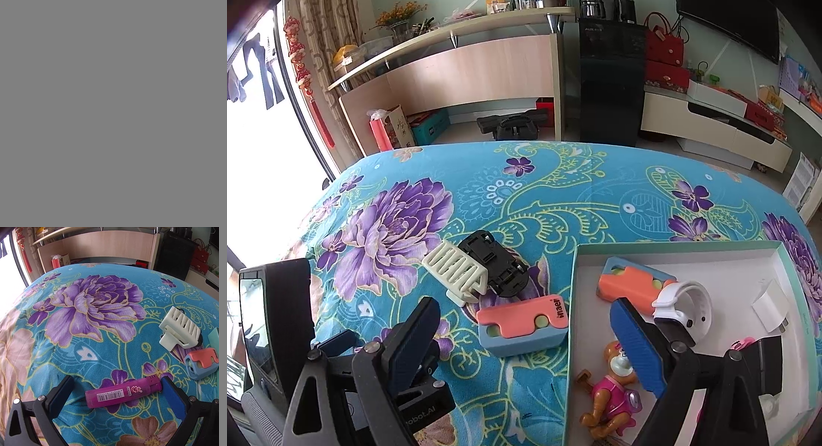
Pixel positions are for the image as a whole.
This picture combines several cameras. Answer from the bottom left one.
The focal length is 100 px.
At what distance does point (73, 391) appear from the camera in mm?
100

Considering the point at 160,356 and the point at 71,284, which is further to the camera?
the point at 71,284

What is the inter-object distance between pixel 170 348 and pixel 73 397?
14.0 centimetres

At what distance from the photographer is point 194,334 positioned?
9.1 cm

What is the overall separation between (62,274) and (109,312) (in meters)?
0.26

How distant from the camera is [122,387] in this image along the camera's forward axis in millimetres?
94

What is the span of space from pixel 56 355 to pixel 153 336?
137mm

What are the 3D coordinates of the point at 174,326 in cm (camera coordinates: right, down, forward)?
(7.1, -1.3, 9.7)

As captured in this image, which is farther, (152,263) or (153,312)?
(152,263)

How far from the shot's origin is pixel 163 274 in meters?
0.25

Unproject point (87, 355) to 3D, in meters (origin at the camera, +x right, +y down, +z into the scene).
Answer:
(-0.027, 0.023, 0.124)

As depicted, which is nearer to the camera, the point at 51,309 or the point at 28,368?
the point at 28,368

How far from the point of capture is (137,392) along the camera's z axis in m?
0.09

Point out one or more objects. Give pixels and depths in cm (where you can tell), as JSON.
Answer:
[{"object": "floral cloth", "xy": [29, 345], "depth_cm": 13.5}, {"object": "cream clip", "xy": [179, 332], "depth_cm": 9.7}, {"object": "tray", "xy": [215, 345]}, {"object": "orange-and-blue cutter", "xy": [201, 363], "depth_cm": 9.4}, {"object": "purple lighter", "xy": [123, 392], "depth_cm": 9.0}]

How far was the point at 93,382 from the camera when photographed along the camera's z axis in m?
0.10

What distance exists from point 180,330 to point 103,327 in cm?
10.1

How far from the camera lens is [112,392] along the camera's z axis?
90 mm

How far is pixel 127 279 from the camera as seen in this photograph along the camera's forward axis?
224mm
